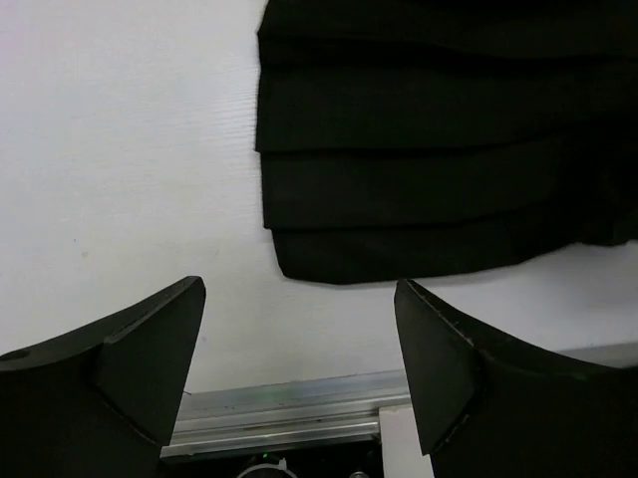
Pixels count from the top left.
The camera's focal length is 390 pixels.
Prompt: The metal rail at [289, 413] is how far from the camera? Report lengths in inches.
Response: 13.2 inches.

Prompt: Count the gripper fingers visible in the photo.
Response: Two gripper fingers.

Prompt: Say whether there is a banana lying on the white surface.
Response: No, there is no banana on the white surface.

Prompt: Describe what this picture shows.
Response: A dark cloth with layered folds lies on a white surface, with dark gripper fingers in the lower corners and a metal rail along the surface's near edge.

